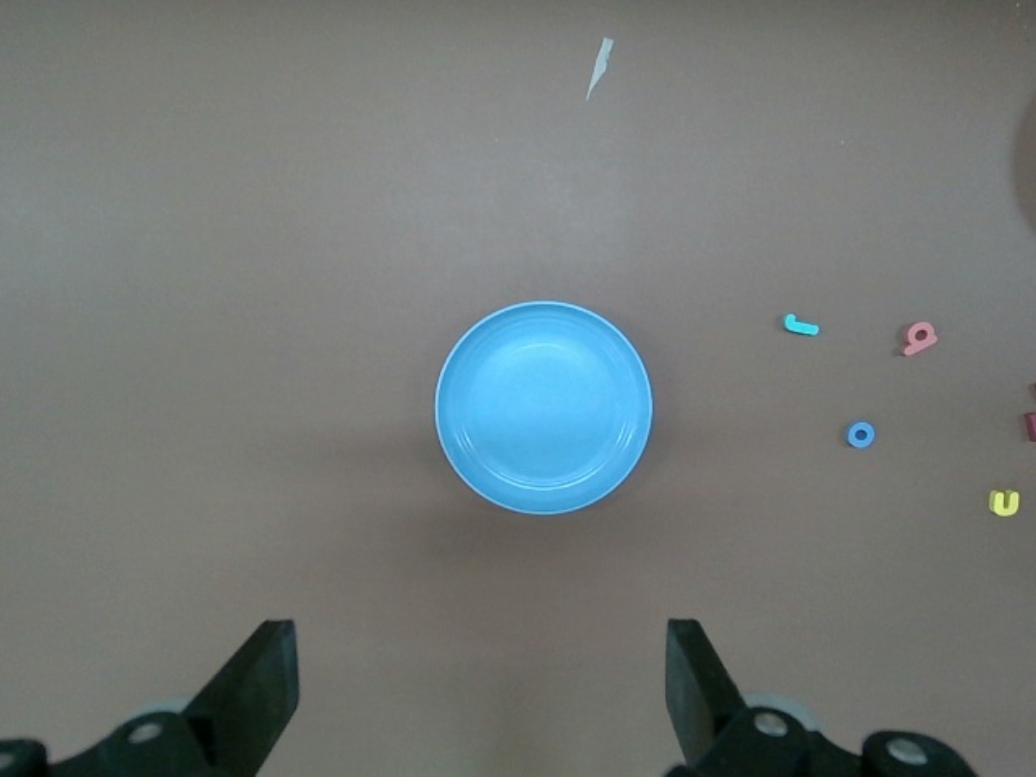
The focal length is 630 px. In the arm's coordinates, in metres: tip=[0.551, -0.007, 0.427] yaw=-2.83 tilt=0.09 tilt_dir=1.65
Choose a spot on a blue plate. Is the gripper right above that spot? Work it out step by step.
Blue plate: at (544, 389)
Where the gripper would land: (522, 380)
Gap right in the image ≈ 0.021 m
Gap up in the image ≈ -0.009 m
Image right, in the arm's axes = (cos(yaw), sin(yaw)) = (cos(-2.83), sin(-2.83)) = (-0.952, -0.307)
Image up, in the arm's axes = (-sin(yaw), cos(yaw)) = (0.307, -0.952)
Move = gap right × image right + gap up × image up = 0.021 × (-0.952, -0.307) + (-0.009) × (0.307, -0.952) = (-0.023, 0.002) m
Target = tip + move = (0.551, -0.007) + (-0.023, 0.002) = (0.528, -0.005) m
Length of the move = √((-0.023)² + 0.002²) = 0.023 m
Lined up (within 0.02 m)? 0.023 ≥ 0.02, so no
